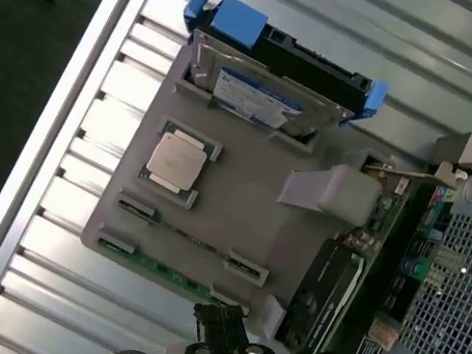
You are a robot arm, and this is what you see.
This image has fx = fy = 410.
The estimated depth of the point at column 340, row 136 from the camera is 38.7 centimeters.
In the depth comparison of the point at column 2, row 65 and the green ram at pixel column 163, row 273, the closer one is the green ram at pixel column 163, row 273.
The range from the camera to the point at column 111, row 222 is 35.8 centimeters.
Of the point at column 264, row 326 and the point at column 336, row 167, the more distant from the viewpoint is the point at column 264, row 326.
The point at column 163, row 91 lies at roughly 36.6 centimeters from the camera.
